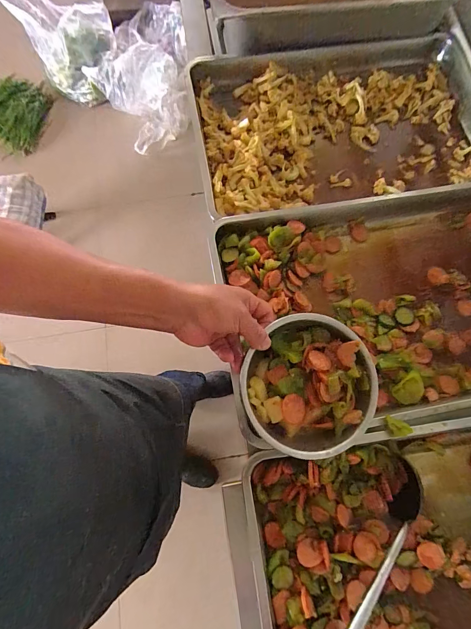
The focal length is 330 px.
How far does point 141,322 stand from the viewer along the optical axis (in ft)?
1.263

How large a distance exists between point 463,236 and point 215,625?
4.876 feet

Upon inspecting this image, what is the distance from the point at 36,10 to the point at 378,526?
2.876m

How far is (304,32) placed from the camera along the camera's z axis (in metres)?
0.743

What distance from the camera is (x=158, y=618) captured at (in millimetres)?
1245

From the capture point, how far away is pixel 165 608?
1.274 meters

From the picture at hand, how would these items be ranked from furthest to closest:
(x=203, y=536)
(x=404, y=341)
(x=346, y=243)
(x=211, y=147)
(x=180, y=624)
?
(x=203, y=536), (x=180, y=624), (x=211, y=147), (x=346, y=243), (x=404, y=341)

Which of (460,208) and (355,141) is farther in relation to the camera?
(355,141)

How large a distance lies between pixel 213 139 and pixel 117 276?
0.479 meters

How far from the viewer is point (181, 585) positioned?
1341mm

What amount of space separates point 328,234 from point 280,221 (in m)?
0.103

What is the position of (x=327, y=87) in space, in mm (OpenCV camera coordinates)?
(202, -486, 741)

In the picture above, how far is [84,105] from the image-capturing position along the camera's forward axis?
2.031m

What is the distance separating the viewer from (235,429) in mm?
1345

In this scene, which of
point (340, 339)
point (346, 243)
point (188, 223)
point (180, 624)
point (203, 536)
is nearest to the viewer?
point (340, 339)

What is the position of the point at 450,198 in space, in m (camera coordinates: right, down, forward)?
(0.412, -0.219, 0.627)

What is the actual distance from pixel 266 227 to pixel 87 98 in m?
1.921

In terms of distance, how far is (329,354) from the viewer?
0.438 m

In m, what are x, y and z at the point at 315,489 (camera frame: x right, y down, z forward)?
(0.121, 0.260, 0.474)

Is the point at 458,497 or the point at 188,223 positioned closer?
the point at 458,497

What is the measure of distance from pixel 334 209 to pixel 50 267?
48.1 cm

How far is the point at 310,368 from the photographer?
434 millimetres
